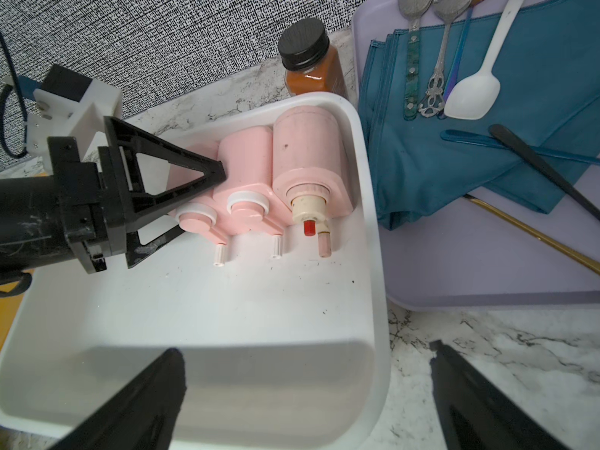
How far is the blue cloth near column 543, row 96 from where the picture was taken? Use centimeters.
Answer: 21.3 centimetres
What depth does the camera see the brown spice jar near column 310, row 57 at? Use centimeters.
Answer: 20.8 centimetres
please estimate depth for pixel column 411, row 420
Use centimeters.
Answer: 17.8 centimetres
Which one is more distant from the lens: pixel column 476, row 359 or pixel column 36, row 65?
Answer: pixel column 36, row 65
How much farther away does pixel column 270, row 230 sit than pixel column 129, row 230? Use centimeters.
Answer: 7.6 centimetres
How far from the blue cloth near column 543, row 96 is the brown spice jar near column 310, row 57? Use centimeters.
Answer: 20.3 centimetres
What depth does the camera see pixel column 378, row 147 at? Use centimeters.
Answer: 22.9 centimetres
